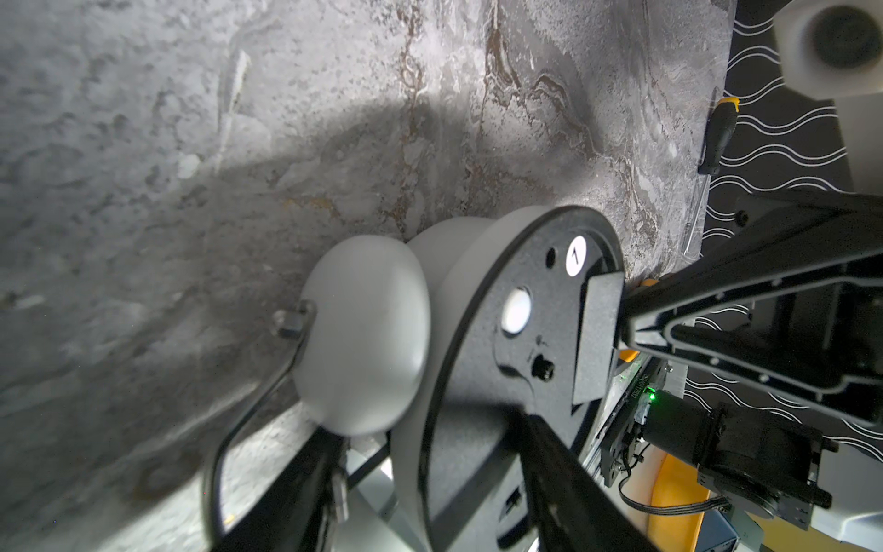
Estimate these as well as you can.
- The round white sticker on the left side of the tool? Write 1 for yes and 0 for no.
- 0
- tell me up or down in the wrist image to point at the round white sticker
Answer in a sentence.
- In the wrist camera frame, the gripper points at the round white sticker by going up.
